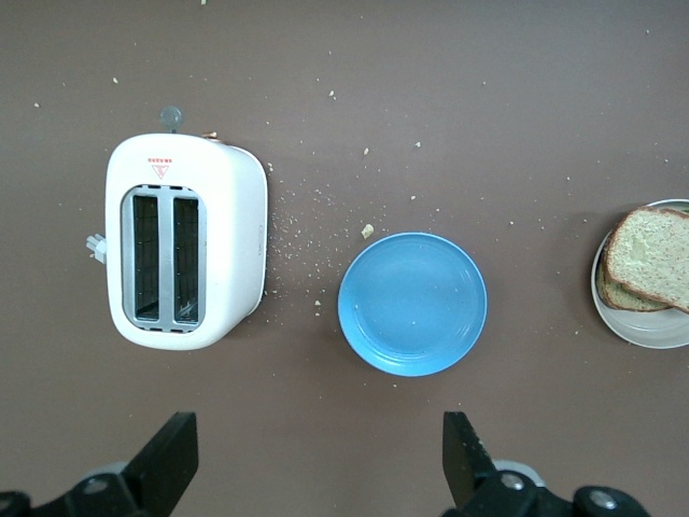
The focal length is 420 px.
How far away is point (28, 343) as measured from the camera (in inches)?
24.10

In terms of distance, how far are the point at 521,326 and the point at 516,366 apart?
59 millimetres

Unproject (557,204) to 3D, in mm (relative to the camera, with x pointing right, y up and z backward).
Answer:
(279, 79, -554)

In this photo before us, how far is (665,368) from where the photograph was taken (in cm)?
58.4

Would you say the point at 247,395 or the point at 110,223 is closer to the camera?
the point at 110,223

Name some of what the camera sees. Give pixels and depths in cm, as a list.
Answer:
- sandwich (652, 256): 52.1 cm
- beige plate (648, 329): 56.5 cm

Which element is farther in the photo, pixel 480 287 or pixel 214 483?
pixel 214 483

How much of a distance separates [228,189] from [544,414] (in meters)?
0.532

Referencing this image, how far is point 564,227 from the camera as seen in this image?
55.9 centimetres

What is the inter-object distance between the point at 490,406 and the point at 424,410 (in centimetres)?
9.5

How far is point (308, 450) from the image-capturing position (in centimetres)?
62.4

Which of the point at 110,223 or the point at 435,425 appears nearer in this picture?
the point at 110,223

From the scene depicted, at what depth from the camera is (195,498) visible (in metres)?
0.645

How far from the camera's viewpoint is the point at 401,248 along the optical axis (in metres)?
0.557

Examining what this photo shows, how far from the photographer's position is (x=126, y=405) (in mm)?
623

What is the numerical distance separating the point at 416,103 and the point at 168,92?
32.6cm

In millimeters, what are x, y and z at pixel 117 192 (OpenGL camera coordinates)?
(-225, 69, -405)

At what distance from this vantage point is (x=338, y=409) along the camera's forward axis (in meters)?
0.611
